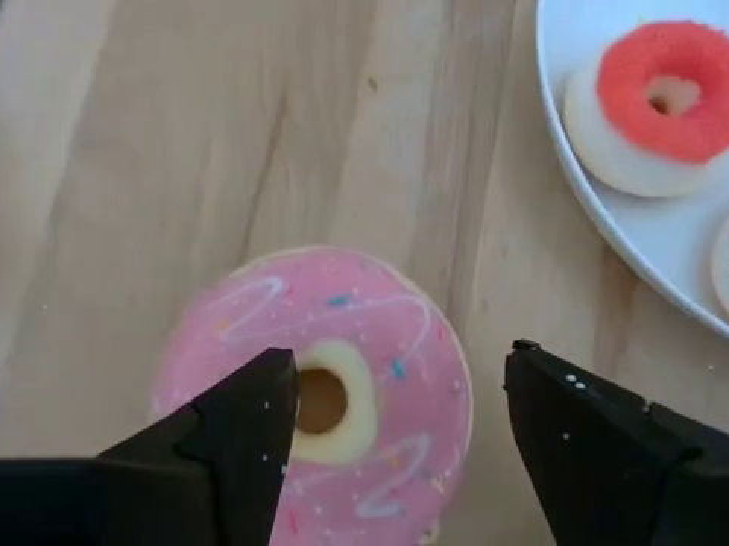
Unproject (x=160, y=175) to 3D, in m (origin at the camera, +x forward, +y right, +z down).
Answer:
(0.157, -0.066, -0.031)

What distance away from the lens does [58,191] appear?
157mm

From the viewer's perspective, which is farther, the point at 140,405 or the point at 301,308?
the point at 140,405

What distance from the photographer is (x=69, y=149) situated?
0.525 feet

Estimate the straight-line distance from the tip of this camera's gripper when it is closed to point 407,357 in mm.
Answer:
6

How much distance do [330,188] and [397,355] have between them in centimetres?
6.2

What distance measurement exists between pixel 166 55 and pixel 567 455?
0.17m

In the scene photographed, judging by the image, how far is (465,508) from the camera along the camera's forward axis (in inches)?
5.24

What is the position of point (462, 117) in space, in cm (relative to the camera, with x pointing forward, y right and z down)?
(15.6, 3.1, -4.9)

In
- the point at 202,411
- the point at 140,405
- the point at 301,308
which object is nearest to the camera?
the point at 202,411

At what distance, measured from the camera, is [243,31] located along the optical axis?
0.17 m

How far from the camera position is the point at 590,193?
0.13 m

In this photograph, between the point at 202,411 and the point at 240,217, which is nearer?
the point at 202,411

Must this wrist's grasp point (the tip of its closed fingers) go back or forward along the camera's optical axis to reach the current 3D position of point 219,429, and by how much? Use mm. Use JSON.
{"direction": "back", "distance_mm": 44}

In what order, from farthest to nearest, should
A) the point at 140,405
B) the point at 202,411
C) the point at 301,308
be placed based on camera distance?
the point at 140,405 > the point at 301,308 > the point at 202,411

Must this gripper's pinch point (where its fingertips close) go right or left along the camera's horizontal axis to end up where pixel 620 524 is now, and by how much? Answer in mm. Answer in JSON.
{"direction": "right", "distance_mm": 26}

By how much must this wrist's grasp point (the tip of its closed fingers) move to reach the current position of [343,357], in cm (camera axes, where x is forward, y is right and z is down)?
(0.8, -1.3, 0.1)

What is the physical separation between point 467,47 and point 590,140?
0.05 metres

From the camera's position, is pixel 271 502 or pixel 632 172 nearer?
pixel 271 502

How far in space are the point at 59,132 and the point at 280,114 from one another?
0.244 ft

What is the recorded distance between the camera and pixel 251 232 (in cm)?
15.2

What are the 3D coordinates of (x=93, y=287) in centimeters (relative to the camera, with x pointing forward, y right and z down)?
(15.1, -8.4, 0.4)

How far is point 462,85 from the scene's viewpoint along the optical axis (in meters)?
0.16

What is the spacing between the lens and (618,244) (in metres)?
0.13

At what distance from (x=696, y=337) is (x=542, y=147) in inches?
2.74

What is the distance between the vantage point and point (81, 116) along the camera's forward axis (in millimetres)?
162

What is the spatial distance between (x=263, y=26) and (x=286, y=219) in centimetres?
6.9
